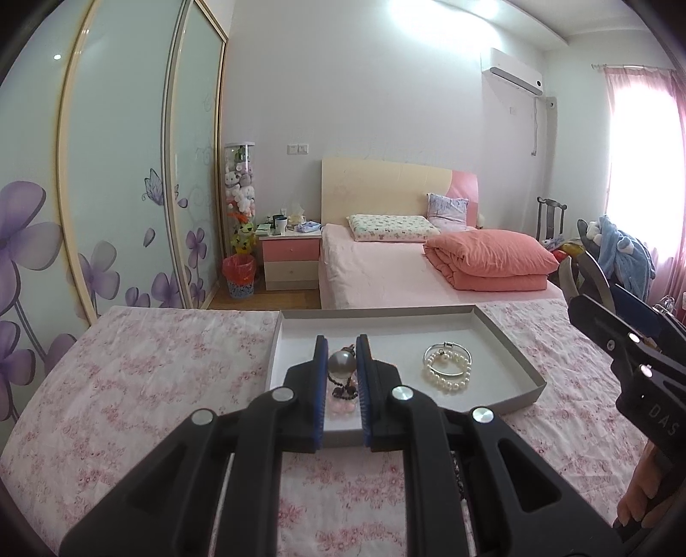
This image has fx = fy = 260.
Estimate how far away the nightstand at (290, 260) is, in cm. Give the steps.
True size ~ 47.3 cm
Edges: (290, 230), (291, 289)
Size in pixels = sqrt((291 - 290)**2 + (289 - 230)**2) = 59 px
Depth = focal length * true size / size in pixels = 260 * 47.3 / 59 = 208.4 cm
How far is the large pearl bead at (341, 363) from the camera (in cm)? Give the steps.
True size ~ 1.5 cm
Edges: (332, 378), (350, 352)
Size in pixels = sqrt((350 - 332)**2 + (378 - 352)**2) = 32 px
Depth = focal length * true size / size in pixels = 260 * 1.5 / 32 = 12.2 cm
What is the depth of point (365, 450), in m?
0.216
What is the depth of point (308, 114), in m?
1.871
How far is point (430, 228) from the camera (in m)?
1.914
